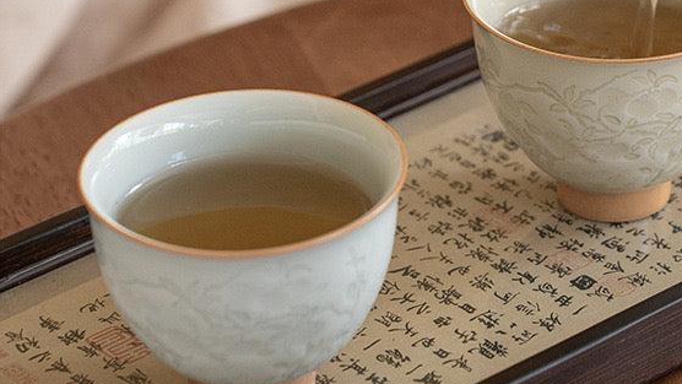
Lengthwise, the amber tea liquid at pixel (243, 205) comes in at around 6 centimeters.
The true length of the teacup rim at pixel (244, 252), not its pixel size, is 7 centimeters.
